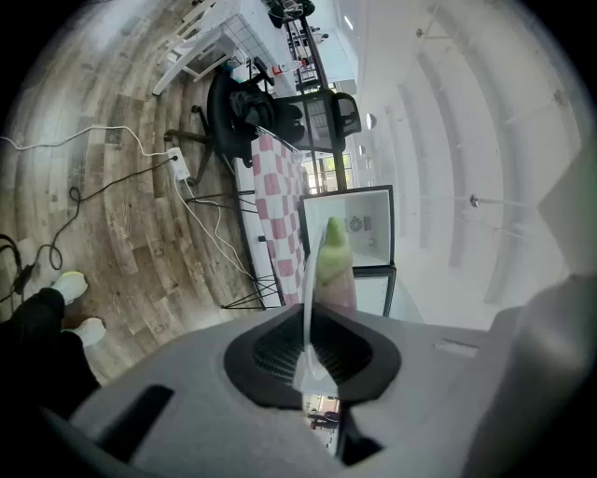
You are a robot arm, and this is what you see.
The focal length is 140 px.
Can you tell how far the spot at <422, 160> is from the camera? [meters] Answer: 3.007
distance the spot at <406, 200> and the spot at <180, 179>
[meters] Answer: 5.598
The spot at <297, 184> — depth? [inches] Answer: 32.3
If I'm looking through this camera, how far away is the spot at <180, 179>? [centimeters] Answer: 78.5
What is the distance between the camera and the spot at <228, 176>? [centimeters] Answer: 123.6
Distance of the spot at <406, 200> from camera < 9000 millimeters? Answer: Yes
